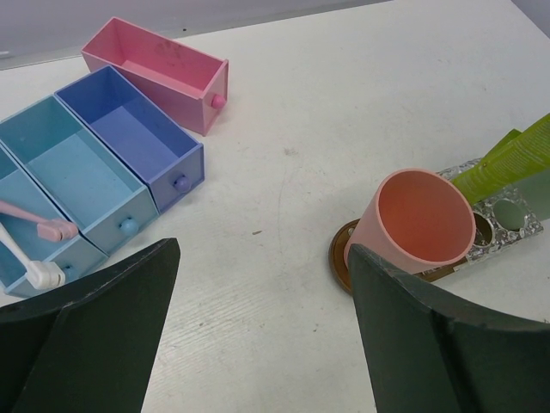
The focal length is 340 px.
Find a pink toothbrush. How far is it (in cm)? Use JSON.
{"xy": [56, 230], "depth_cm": 29.4}
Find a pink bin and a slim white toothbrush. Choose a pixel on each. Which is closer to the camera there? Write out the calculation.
Pink bin: at (180, 77), depth ≈ 48.5 cm
Slim white toothbrush: at (45, 275), depth ≈ 27.6 cm
Comparison: 27.6 < 48.5
Closer: slim white toothbrush
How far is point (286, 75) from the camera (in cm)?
53.5
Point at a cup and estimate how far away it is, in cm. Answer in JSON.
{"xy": [417, 223], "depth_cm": 34.5}
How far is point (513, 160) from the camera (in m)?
0.28
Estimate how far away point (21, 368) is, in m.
0.06
